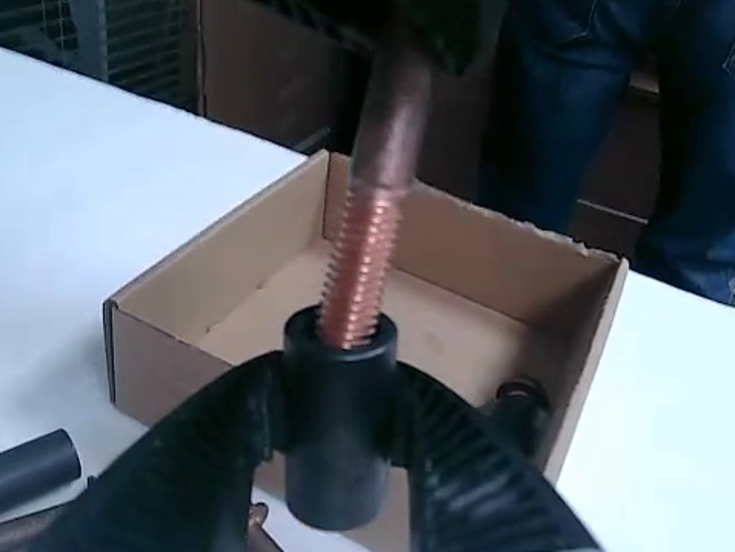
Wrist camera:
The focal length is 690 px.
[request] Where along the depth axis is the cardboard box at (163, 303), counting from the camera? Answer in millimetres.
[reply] 278 mm
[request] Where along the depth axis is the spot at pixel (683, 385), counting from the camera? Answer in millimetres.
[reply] 332 mm
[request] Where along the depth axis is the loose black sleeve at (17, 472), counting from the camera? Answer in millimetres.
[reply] 224 mm
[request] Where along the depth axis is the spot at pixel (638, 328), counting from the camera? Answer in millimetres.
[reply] 363 mm
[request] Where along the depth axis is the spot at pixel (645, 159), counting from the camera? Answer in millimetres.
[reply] 1325 mm
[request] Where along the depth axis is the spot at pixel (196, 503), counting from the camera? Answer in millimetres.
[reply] 94 mm
